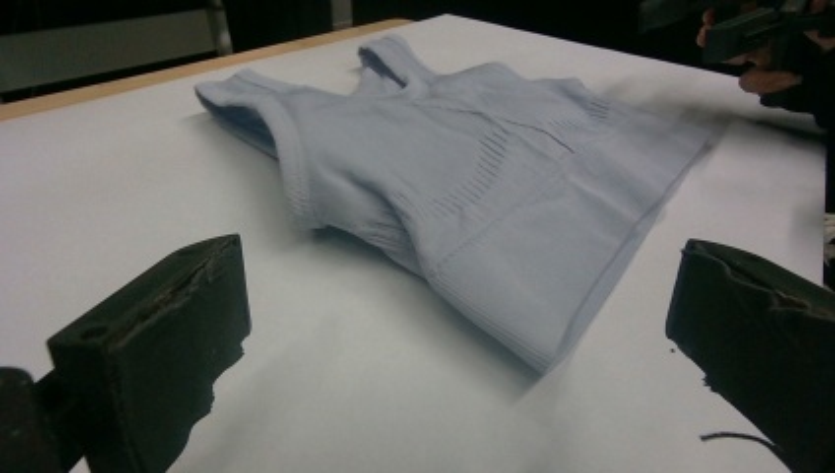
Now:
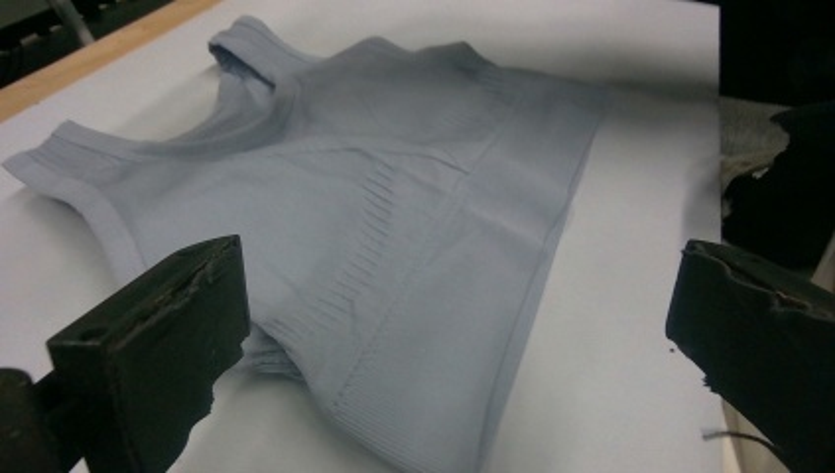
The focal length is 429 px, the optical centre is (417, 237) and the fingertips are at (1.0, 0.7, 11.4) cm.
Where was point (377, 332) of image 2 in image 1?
[481, 231]
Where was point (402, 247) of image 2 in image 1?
[509, 187]
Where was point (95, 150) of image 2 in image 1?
[264, 87]
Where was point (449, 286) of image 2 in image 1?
[546, 227]
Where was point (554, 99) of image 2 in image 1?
[657, 129]
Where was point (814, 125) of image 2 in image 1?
out of view
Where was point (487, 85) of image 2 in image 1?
[593, 111]
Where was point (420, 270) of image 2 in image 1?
[523, 206]
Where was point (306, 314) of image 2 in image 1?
[422, 204]
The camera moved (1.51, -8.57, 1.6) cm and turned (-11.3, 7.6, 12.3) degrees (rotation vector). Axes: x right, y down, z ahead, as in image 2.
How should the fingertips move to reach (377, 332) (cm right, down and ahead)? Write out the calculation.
In image 1: (481, 231)
Lens distortion: small
Without the rotation = (481, 231) rotated by (11.3, -7.6, -12.3) degrees = (413, 138)
Parallax in y = 138 - 332 = -194 px
Pixels from centre = 138 - 237 = -99 px
Depth = (focal length * move down - pixels from centre * move ahead) / parallax = (429 * (-8.57) - (-99) * 1.6) / (-194) = (-3676.53 - (-158.4)) / (-194) = -3518.13 / (-194) = 18.1 cm
Right of the camera = (x - centre x) * depth / focal length = (377 - 417) * 18.1 / 429 = -1.7 cm
Down from the camera = (y - centre y) * depth / focal length = (332 - 237) * 18.1 / 429 = 4.0 cm
From the fingertips = (right, down, depth) - fingertips = (-1.7, 4.0, 18.1) - (1.0, 0.7, 11.4) = (-2.7, 3.3, 6.7) cm
Would the fingertips close on that exact spot? no
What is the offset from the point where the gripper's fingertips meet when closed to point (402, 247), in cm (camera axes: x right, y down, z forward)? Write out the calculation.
In image 1: (509, 187)
Lens distortion: small
Without the rotation = (509, 187) rotated by (11.3, -7.6, -12.3) degrees = (432, 87)
Parallax in y = 87 - 247 = -160 px
Pixels from centre = 87 - 237 = -150 px
Depth = (focal length * move down - pixels from centre * move ahead) / parallax = (429 * (-8.57) - (-150) * 1.6) / (-160) = (-3676.53 - (-240)) / (-160) = -3436.53 / (-160) = 21.5 cm
Right of the camera = (x - centre x) * depth / focal length = (402 - 417) * 21.5 / 429 = -0.8 cm
Down from the camera = (y - centre y) * depth / focal length = (247 - 237) * 21.5 / 429 = 0.5 cm
From the fingertips = (right, down, depth) - fingertips = (-0.8, 0.5, 21.5) - (1.0, 0.7, 11.4) = (-1.8, -0.2, 10.1) cm
Would the fingertips close on that exact spot? no
